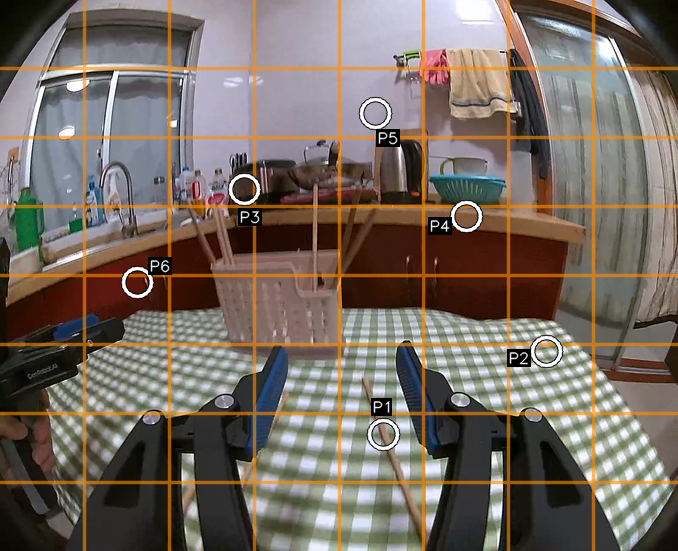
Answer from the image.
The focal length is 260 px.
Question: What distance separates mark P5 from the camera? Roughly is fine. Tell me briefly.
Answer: Roughly 1069 mm.

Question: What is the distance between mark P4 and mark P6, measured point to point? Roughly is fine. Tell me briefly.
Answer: Around 943 mm, point to point.

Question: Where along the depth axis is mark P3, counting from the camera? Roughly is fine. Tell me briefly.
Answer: It's roughly 1025 mm from the lens.

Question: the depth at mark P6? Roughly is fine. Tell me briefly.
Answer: Somewhere near 635 mm.

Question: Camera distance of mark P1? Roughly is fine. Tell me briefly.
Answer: About 229 mm from the camera.

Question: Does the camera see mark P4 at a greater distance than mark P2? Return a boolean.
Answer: True

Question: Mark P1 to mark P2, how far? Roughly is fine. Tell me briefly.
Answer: Looks like 305 mm.

